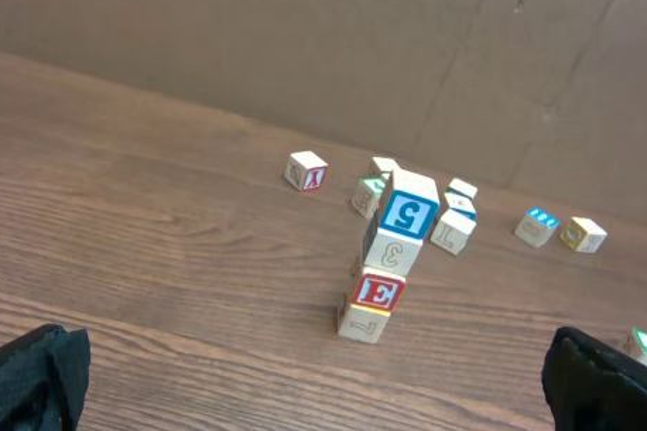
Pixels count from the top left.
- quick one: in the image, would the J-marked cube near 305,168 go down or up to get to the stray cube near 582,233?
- down
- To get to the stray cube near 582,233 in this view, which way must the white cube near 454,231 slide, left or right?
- right
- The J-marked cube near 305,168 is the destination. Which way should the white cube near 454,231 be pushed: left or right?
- left
